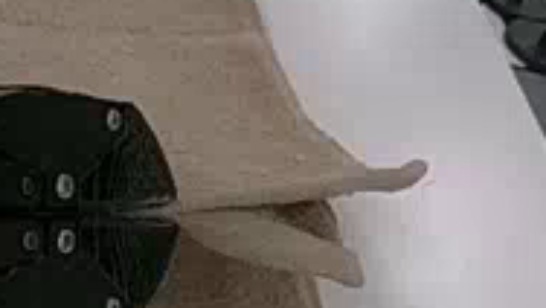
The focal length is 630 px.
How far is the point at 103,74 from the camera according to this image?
35.2 centimetres

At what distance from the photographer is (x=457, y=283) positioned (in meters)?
0.316

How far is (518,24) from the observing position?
228.2 cm

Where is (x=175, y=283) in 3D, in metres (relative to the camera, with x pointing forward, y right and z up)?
(0.274, -0.040, -0.055)

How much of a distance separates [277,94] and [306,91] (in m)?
0.036

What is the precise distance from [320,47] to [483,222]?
0.165 metres

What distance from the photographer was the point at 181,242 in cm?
28.9

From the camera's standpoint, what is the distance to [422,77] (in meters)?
0.440

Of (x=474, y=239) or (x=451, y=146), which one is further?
(x=451, y=146)

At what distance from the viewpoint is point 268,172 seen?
31.1 centimetres

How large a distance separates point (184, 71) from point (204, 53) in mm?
20

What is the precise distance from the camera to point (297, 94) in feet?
1.297

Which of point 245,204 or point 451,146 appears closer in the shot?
point 245,204

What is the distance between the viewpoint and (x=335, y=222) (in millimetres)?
310

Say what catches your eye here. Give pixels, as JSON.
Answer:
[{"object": "towel", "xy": [97, 82]}]

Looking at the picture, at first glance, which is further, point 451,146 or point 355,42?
point 355,42

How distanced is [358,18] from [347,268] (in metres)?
0.251

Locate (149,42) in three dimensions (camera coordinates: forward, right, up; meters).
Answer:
(0.379, -0.067, 0.062)
